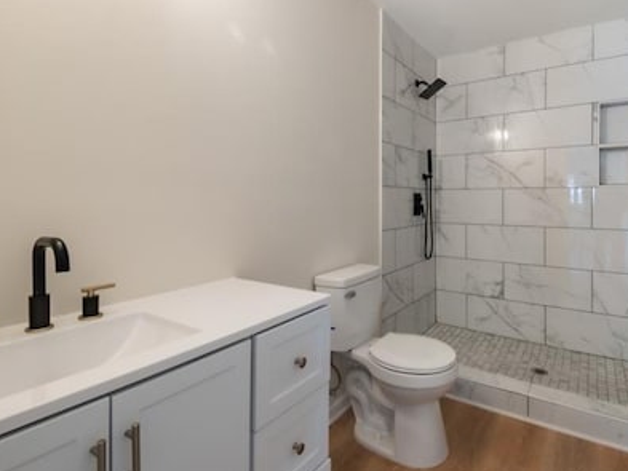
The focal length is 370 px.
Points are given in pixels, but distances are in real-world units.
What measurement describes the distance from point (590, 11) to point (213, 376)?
291cm

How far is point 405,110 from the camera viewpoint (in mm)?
2517

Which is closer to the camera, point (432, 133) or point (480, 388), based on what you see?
point (480, 388)

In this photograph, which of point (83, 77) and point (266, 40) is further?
point (266, 40)

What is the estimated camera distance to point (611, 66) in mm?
2118

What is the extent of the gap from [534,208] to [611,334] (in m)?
0.99

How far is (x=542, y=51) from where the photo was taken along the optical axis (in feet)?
7.79

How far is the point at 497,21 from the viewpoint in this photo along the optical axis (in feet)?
7.31

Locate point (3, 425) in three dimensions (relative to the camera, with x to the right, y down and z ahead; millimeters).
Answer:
(-442, 274, 644)

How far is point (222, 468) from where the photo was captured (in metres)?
0.95

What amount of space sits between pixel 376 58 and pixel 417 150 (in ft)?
2.60

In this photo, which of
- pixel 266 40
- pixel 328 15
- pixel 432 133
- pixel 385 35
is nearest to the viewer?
pixel 266 40

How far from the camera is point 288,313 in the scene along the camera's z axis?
106cm

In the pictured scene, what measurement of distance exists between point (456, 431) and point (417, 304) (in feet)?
3.35

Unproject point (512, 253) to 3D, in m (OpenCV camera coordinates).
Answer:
(1.56, 0.13, 2.65)

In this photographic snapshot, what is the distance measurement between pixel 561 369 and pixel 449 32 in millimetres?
2431

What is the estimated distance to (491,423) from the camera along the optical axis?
1.91 m

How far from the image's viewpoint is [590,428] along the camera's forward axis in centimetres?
170

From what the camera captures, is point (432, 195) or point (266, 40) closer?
point (266, 40)

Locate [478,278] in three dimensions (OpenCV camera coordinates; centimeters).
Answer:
(136, 34, 282)

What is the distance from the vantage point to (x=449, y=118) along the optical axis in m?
2.86

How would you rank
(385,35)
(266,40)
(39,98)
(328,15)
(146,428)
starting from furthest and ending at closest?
(385,35), (328,15), (266,40), (39,98), (146,428)

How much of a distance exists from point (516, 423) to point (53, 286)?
6.97ft
